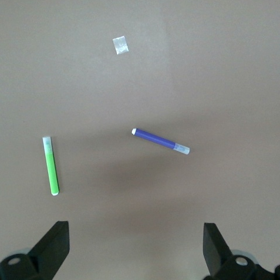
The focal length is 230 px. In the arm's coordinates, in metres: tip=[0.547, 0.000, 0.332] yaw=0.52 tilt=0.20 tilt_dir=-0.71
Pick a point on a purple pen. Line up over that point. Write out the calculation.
Purple pen: at (161, 141)
Spot straight below the gripper: (136, 129)
Error right in the image ≈ 0.052 m
Error up in the image ≈ -0.028 m
Image right, in the arm's axes = (cos(yaw), sin(yaw)) = (cos(0.52), sin(0.52)) = (0.868, 0.497)
Image up, in the arm's axes = (-sin(yaw), cos(yaw)) = (-0.497, 0.868)
Move = error right × image right + error up × image up = 0.052 × (0.868, 0.497) + (-0.028) × (-0.497, 0.868) = (0.059, 0.002) m
Target = tip + move = (0.547, 0.000) + (0.059, 0.002) = (0.606, 0.002) m
Distance to move = √(0.059² + 0.002²) = 0.059 m
Lined up to begin with (within 0.02 m)? 0.059 ≥ 0.02, so no
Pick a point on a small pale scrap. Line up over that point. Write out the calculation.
Small pale scrap: at (120, 45)
Spot straight below the gripper: (136, 129)
Error right in the image ≈ -0.024 m
Error up in the image ≈ 0.166 m
Image right, in the arm's axes = (cos(yaw), sin(yaw)) = (cos(0.52), sin(0.52)) = (0.868, 0.497)
Image up, in the arm's axes = (-sin(yaw), cos(yaw)) = (-0.497, 0.868)
Move = error right × image right + error up × image up = -0.024 × (0.868, 0.497) + 0.166 × (-0.497, 0.868) = (-0.103, 0.132) m
Target = tip + move = (0.547, 0.000) + (-0.103, 0.132) = (0.444, 0.132) m
Distance to move = √((-0.103)² + 0.132²) = 0.167 m
Lined up to begin with (within 0.02 m)? 0.167 ≥ 0.02, so no
